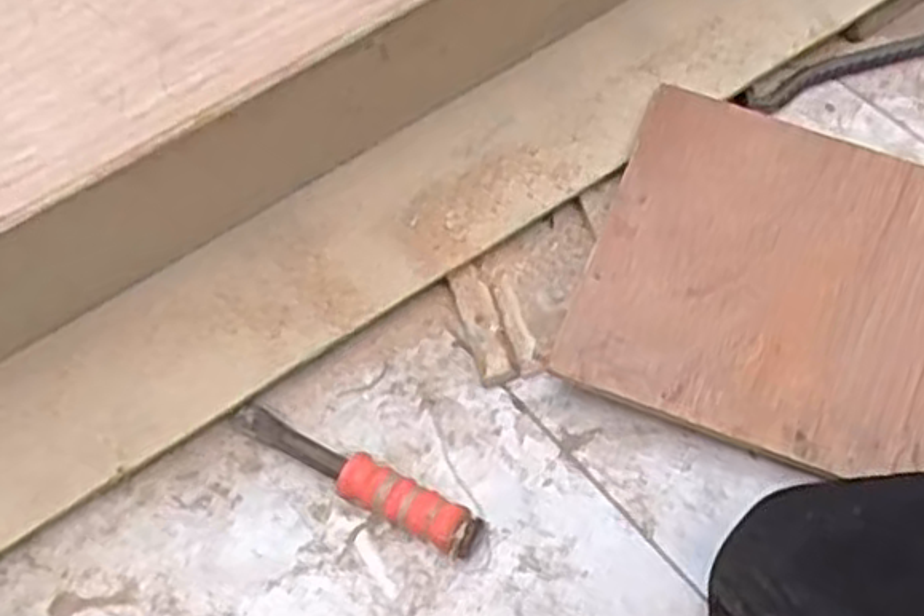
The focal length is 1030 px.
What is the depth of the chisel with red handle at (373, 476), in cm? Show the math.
Edge pixels: (237, 412), (478, 543)
True size ≈ 19.1 cm
Size in pixels = √((478 − 237)² + (543 − 412)²) = 274 px
Distance = focal length × true size / size in pixels = 1030 × 19.1 / 274 = 71.8 cm
